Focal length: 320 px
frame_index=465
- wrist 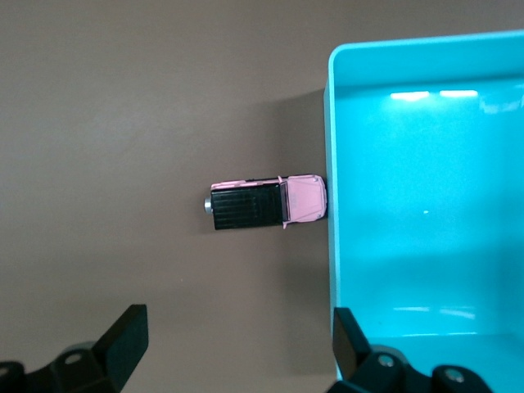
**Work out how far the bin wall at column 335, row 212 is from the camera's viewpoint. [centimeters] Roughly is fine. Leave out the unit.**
28

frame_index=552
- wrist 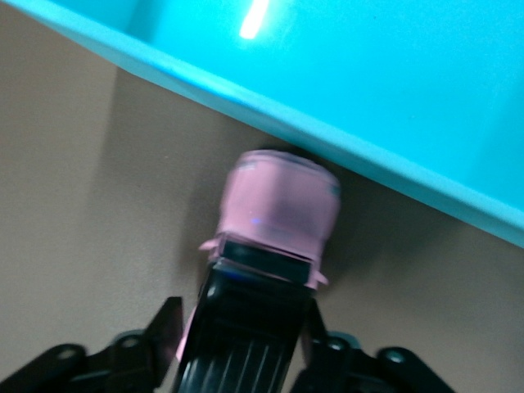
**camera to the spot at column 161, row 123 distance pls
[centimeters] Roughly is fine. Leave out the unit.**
17

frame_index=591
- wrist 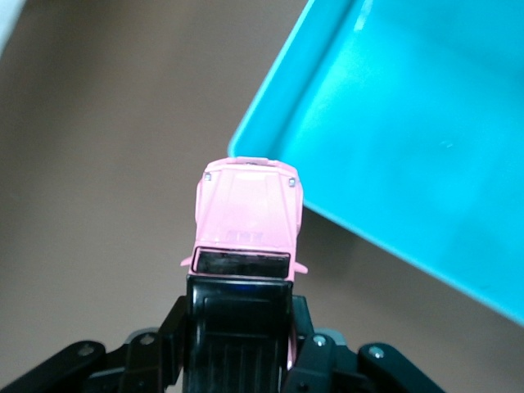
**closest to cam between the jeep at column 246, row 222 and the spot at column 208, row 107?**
jeep at column 246, row 222

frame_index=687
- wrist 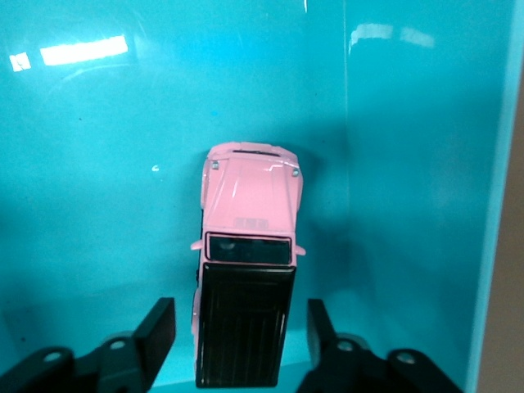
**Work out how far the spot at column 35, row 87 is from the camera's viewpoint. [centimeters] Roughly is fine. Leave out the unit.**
16

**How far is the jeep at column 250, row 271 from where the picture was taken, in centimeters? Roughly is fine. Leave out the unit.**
14

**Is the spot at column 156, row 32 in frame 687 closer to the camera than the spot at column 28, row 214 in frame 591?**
yes

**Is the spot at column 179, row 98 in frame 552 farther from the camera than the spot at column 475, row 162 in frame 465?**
no

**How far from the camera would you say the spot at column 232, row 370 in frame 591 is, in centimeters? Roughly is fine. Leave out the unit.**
14

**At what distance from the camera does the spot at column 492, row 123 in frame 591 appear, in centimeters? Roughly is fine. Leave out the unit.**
30

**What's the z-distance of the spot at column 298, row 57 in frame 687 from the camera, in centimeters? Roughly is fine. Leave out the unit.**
17

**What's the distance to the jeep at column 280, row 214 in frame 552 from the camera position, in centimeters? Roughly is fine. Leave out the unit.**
14

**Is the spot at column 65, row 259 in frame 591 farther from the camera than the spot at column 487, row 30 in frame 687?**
yes

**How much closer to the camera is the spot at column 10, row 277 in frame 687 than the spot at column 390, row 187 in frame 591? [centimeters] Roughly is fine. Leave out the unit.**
12

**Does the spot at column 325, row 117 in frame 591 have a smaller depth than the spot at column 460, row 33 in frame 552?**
no

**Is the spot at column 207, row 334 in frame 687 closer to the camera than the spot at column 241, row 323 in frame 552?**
no

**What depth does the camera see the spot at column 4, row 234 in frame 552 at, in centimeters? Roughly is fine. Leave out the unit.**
17

